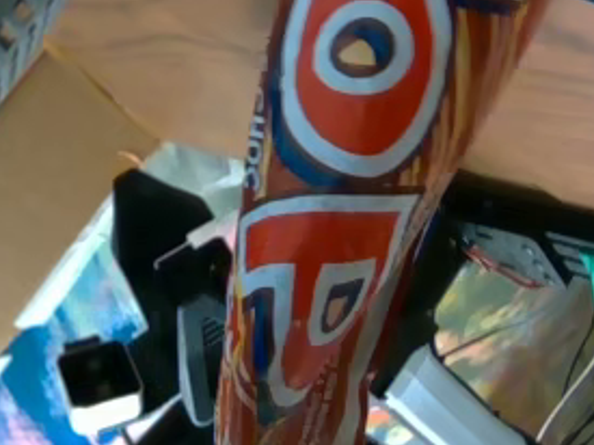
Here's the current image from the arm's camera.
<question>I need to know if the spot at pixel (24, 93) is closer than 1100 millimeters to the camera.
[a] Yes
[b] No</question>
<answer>[a]</answer>
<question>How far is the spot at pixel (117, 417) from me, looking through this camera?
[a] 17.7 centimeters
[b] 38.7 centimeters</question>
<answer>[b]</answer>
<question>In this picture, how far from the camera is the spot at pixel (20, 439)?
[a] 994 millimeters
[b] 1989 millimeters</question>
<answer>[a]</answer>
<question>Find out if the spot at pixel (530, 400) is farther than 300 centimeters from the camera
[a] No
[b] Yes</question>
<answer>[a]</answer>
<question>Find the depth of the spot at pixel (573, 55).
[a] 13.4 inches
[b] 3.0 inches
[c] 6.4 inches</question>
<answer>[a]</answer>
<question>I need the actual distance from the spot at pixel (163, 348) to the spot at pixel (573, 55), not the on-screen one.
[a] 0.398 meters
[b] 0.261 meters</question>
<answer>[b]</answer>
